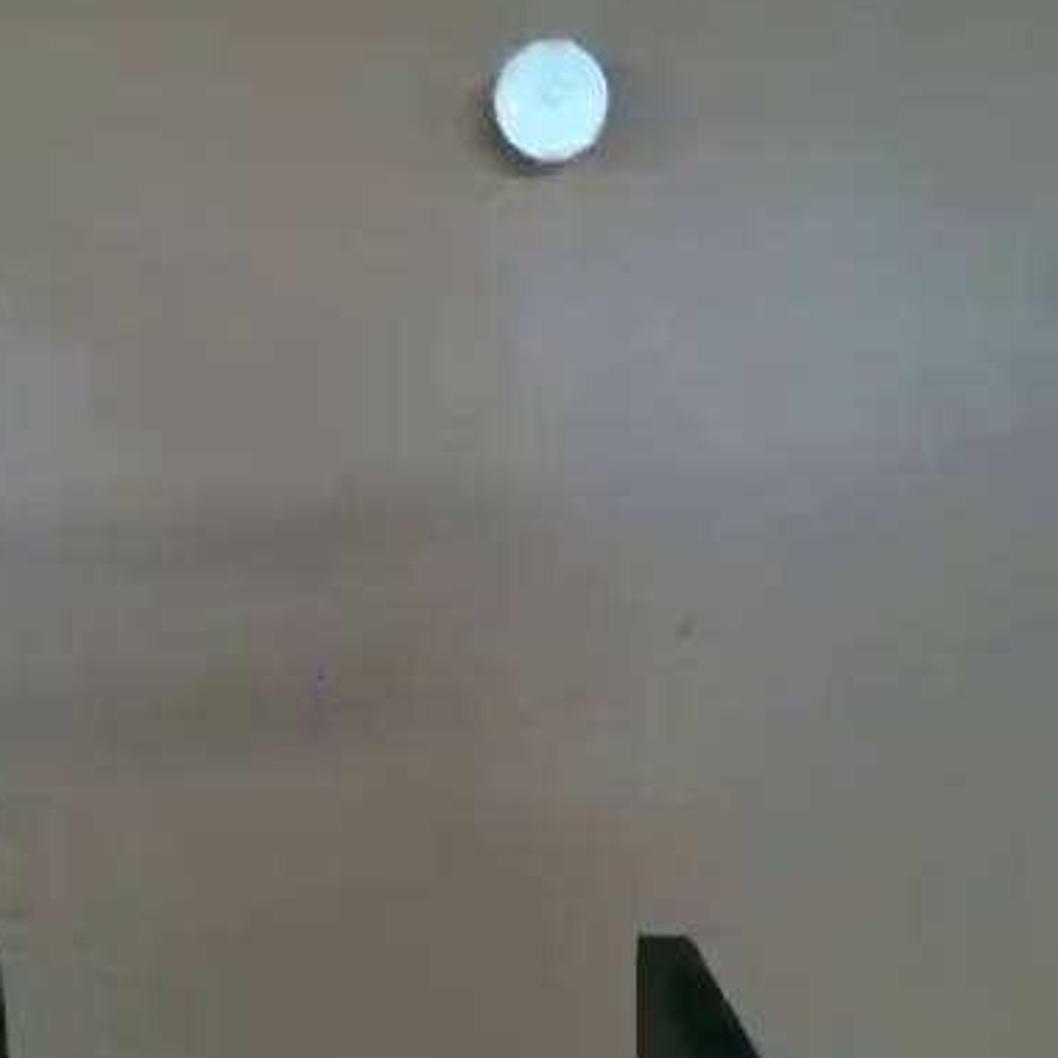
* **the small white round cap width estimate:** 2.1 inches.
